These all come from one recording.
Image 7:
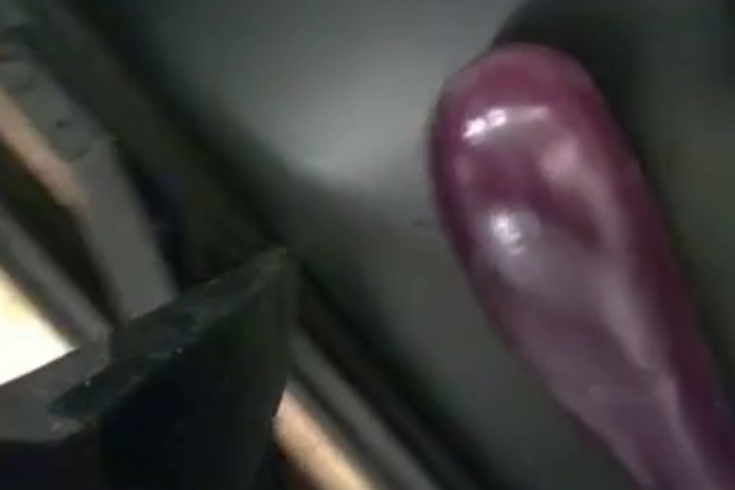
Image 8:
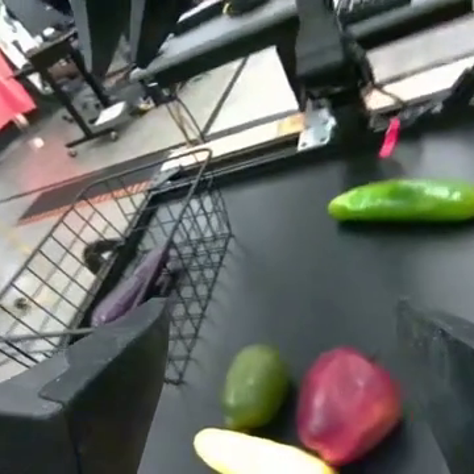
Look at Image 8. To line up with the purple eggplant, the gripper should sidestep left.
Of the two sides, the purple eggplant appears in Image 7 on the right.
